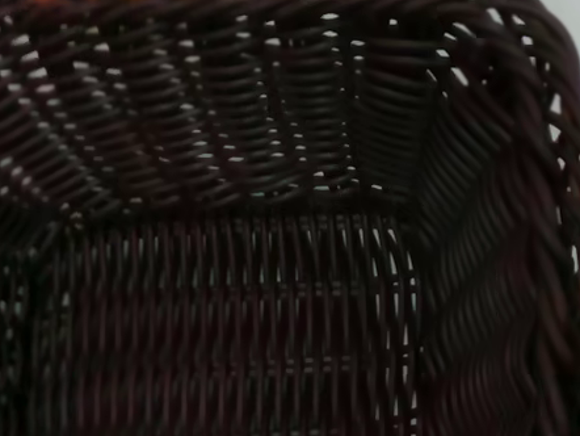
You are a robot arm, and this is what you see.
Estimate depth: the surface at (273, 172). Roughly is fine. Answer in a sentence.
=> I'd say 0.32 meters.
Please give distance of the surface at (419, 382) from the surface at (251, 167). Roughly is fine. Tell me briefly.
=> About 0.11 meters.
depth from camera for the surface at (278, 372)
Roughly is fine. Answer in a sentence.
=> The surface at (278, 372) sits about 0.31 meters away.
